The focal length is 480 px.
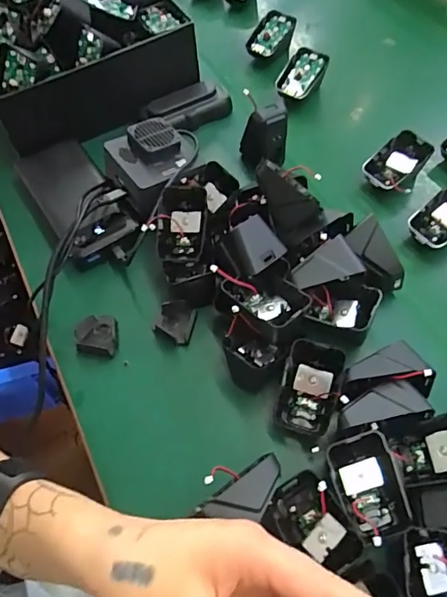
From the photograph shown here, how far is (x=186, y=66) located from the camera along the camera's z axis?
54.5cm

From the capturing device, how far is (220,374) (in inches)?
16.20

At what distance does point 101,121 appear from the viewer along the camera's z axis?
548 millimetres

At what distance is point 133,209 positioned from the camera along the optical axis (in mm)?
475

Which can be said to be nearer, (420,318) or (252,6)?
(420,318)

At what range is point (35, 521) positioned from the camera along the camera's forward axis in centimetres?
26.2

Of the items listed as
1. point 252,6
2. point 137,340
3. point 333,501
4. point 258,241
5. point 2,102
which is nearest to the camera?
point 333,501

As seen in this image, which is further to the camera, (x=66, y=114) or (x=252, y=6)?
(x=252, y=6)

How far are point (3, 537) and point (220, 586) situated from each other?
0.451 ft

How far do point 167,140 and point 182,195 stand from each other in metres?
0.07

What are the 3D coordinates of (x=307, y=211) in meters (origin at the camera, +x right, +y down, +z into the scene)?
(0.076, -0.078, 0.427)

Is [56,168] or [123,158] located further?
[56,168]

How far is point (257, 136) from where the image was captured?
0.49 meters

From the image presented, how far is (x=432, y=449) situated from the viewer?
34.6cm

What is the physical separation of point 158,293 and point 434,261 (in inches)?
11.03

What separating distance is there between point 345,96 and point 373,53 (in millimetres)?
145

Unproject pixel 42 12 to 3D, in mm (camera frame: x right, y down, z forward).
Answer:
(-191, -303, 518)

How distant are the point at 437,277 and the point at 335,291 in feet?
0.41

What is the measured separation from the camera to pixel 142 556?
0.22 m

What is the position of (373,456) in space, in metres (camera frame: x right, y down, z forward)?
(0.109, 0.115, 0.339)

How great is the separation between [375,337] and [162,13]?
434 millimetres

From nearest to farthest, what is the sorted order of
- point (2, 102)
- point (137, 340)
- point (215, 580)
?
1. point (215, 580)
2. point (137, 340)
3. point (2, 102)

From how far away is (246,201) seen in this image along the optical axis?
44.9 cm
